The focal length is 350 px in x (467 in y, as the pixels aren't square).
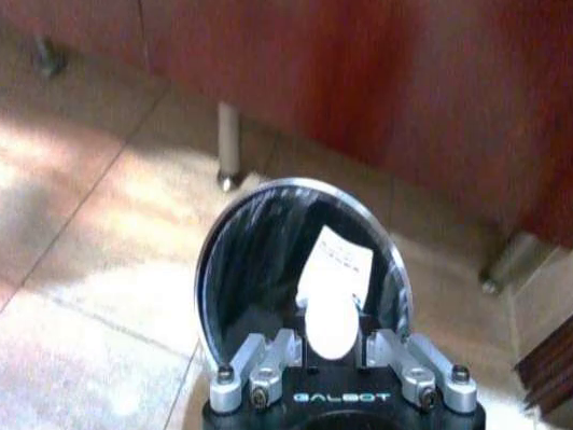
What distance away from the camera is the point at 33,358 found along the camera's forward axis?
0.558 meters

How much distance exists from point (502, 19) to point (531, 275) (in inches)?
18.51

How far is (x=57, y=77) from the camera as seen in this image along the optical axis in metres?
0.877

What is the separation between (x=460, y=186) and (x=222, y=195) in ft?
1.545

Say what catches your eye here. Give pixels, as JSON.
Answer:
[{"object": "round black trash bin", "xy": [248, 261]}]

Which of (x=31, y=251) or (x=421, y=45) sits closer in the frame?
(x=421, y=45)

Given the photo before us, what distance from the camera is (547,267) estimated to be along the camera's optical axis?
651mm

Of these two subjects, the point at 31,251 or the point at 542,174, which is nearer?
the point at 542,174

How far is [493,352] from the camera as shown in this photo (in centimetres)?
66.4

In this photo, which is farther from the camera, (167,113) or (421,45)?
(167,113)

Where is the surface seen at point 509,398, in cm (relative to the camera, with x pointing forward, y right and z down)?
(61.7, 41.4, 25.5)

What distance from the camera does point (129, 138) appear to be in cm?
80.7

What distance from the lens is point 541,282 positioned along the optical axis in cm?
65.9

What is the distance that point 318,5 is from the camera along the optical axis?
1.555ft

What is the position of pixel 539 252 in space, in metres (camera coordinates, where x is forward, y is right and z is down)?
(0.664, 0.507, 0.057)

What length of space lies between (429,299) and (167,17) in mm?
622

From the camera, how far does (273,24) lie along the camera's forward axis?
508mm

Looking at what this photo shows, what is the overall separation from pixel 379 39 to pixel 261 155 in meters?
0.416
